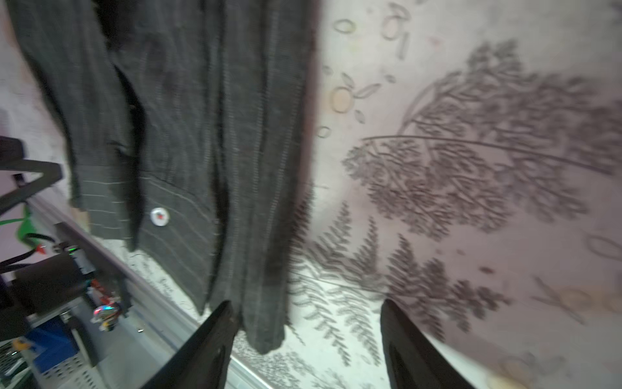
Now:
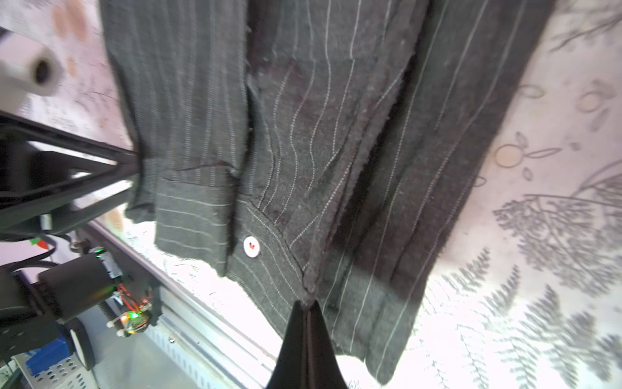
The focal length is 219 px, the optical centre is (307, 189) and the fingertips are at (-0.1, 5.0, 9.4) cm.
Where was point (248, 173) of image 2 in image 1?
[144, 151]
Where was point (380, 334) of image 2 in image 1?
[250, 304]
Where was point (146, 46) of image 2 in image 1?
[53, 39]
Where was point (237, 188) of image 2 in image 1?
[136, 166]
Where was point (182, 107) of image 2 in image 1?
[74, 91]
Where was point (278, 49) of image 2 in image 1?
[139, 24]
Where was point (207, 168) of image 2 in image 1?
[101, 149]
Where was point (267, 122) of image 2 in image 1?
[142, 98]
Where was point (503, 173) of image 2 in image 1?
[341, 119]
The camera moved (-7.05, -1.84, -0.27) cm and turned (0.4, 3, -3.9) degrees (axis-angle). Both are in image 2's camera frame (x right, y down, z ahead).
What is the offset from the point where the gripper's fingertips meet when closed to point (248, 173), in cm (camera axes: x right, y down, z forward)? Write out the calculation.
Match in image 1: (144, 151)
Lens distortion: small
Corrected for the turn = (144, 151) rotated by (-0.4, -3, 3.9) degrees = (129, 139)
Parallax in x = 129 − 248 = -119 px
Pixels from centre = 129 − 307 = -178 px
Depth = (focal length × move right − pixels from centre × move ahead) / parallax = (219 × (-7.05) − (-178) × (-0.27)) / (-119) = (-1543.95 − 48.06) / (-119) = -1592.01 / (-119) = 13.4 cm
Right of the camera = (x − centre x) × depth / focal length = (248 − 307) × 13.4 / 219 = -3.6 cm
Down from the camera = (y − centre y) × depth / focal length = (173 − 189) × 13.4 / 219 = -1.0 cm
Offset = (right, down, depth) − fingertips = (-3.6, -1.0, 13.4) − (-0.1, 5.0, 9.4) = (-3.5, -6.0, 4.0) cm
Would closing now pinch that exact spot? no
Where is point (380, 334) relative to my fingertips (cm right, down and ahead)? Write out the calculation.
Match in image 1: (250, 304)
Lens distortion: small
Corrected for the turn = (250, 304) rotated by (-0.4, -3, 3.9) degrees = (229, 303)
Parallax in x = 229 − 380 = -151 px
Pixels from centre = 229 − 307 = -78 px
Depth = (focal length × move right − pixels from centre × move ahead) / parallax = (219 × (-7.05) − (-78) × (-0.27)) / (-151) = (-1543.95 − 21.06) / (-151) = -1565.01 / (-151) = 10.4 cm
Right of the camera ≈ 3.4 cm
Down from the camera ≈ 6.5 cm
Offset = (right, down, depth) − fingertips = (3.4, 6.5, 10.4) − (-0.1, 5.0, 9.4) = (3.5, 1.5, 1.0) cm
Would closing now pinch that exact spot? maybe
